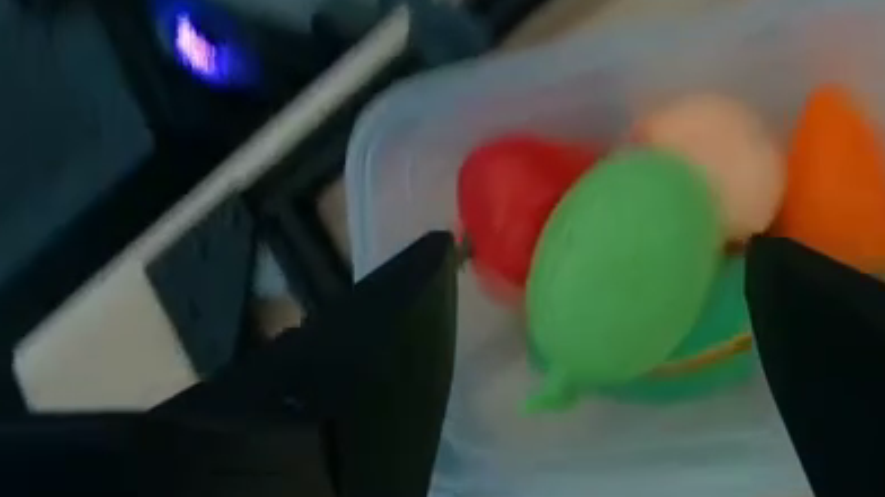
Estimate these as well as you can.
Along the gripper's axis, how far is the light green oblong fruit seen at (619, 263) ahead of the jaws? 7.8 centimeters
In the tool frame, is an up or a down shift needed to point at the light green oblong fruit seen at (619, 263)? down
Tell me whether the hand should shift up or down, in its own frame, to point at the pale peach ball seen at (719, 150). down
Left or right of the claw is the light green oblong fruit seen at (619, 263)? right
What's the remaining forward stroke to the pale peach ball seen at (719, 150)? 12.0 centimeters
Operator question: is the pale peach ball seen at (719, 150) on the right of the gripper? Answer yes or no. yes
